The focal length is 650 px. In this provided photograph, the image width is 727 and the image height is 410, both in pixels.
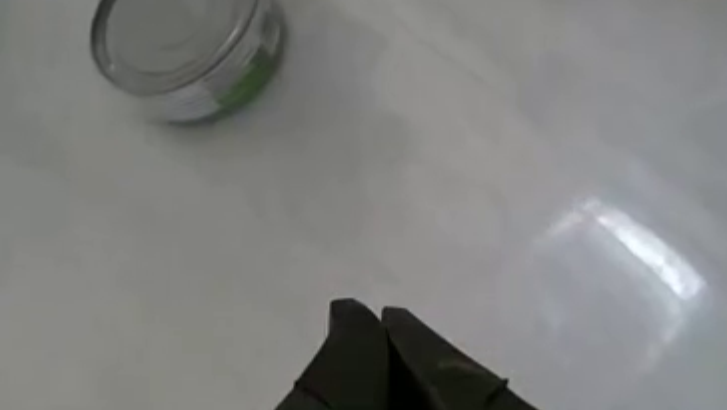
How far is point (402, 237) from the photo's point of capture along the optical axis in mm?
251

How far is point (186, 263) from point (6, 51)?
0.650 feet

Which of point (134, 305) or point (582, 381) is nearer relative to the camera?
point (582, 381)

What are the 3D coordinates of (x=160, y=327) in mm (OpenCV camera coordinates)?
(-88, 53, 269)

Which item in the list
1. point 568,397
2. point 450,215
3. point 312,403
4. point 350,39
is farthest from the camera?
point 350,39

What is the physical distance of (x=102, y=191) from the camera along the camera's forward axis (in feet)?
1.003

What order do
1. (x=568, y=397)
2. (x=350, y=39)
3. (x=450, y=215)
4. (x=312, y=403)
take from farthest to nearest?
1. (x=350, y=39)
2. (x=450, y=215)
3. (x=568, y=397)
4. (x=312, y=403)

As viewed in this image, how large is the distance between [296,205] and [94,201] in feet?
0.356

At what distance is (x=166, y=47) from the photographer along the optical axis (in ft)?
0.933

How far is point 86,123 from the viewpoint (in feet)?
1.066

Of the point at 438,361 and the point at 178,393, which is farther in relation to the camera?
the point at 178,393

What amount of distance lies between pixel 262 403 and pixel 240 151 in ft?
0.368

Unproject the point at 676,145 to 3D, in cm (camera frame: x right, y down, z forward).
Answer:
(11.0, -2.1, 23.3)

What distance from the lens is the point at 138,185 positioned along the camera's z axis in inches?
11.81

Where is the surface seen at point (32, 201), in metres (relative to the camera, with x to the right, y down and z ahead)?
(-0.170, -0.002, 0.317)

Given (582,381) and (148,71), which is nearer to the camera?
(582,381)

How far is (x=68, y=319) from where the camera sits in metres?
0.285

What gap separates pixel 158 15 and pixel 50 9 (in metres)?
0.118

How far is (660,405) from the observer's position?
205 millimetres

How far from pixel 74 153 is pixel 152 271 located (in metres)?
0.087

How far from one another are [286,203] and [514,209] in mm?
94

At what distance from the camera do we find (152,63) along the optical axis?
11.15 inches

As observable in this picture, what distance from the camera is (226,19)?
27.9cm
